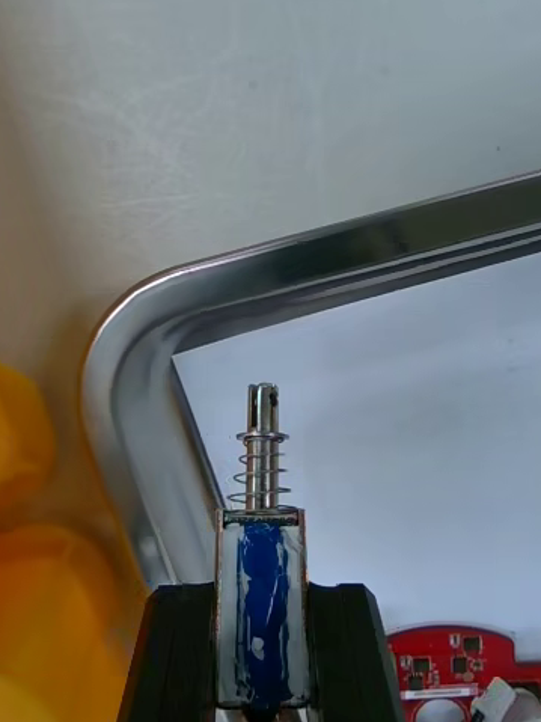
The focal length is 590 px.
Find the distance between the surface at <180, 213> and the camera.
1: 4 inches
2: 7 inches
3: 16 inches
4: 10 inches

2

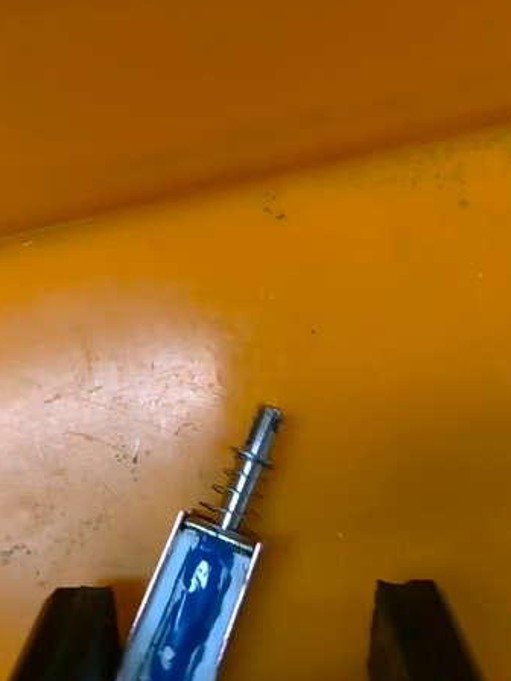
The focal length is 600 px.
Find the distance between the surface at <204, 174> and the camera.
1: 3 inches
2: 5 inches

2

